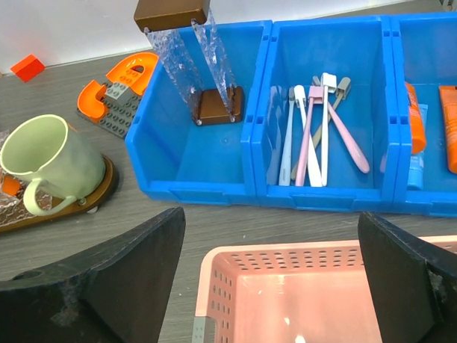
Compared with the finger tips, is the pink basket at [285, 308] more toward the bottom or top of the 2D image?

bottom

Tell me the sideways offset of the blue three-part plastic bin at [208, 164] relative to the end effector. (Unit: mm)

left: 95mm

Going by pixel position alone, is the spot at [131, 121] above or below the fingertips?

above

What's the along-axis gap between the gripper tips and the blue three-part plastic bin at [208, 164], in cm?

approximately 23.6cm

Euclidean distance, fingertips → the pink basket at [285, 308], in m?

approximately 0.248m

